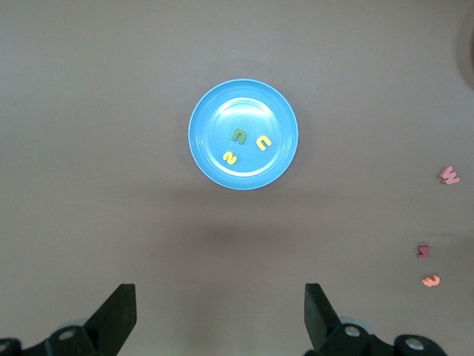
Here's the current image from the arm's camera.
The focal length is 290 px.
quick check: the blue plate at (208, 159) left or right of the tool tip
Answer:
left
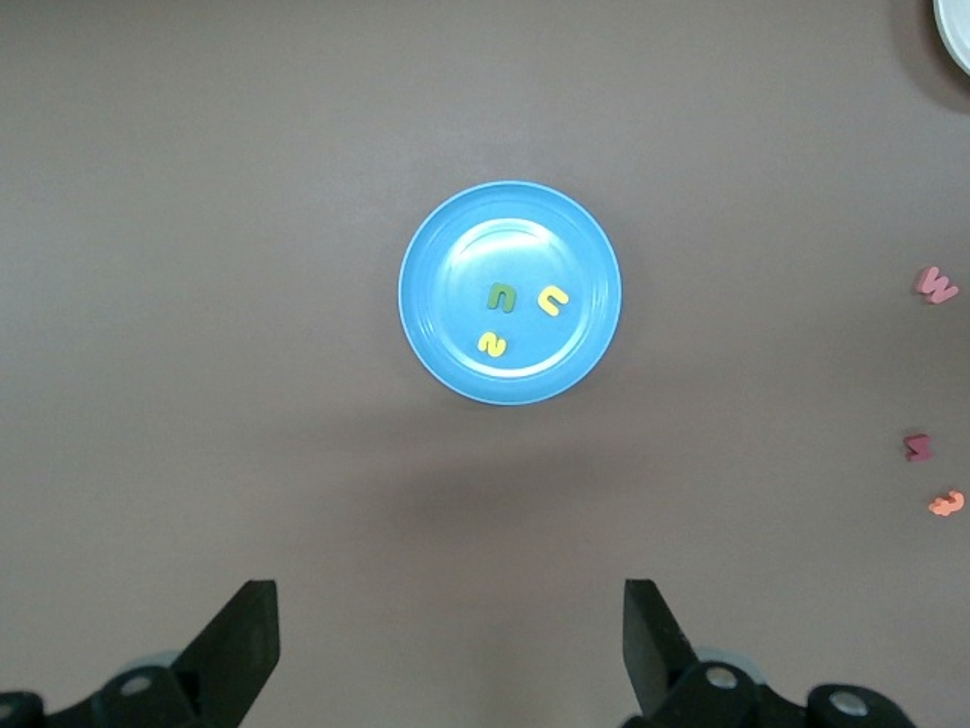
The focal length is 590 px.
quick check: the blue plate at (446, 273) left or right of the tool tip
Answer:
left
